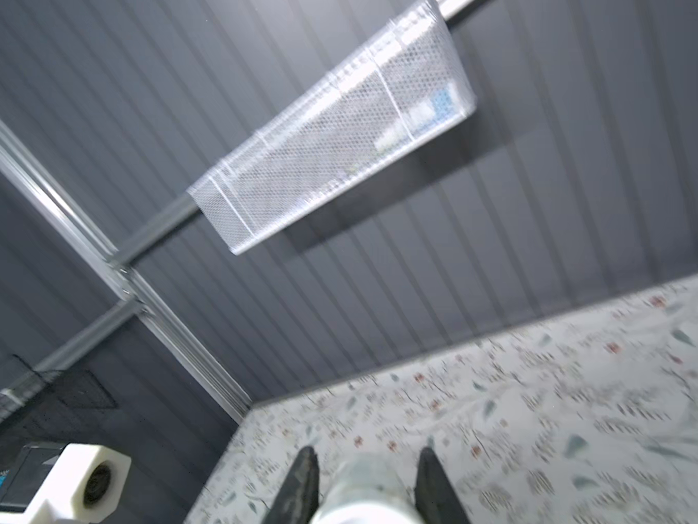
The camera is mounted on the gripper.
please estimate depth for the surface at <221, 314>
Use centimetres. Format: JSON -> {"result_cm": 83.1}
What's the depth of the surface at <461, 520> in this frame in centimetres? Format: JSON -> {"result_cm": 6.7}
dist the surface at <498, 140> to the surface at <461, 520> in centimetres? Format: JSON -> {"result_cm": 49.1}
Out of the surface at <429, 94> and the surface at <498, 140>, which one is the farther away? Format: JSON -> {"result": "surface at <498, 140>"}
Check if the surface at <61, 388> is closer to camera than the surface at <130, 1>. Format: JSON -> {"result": false}
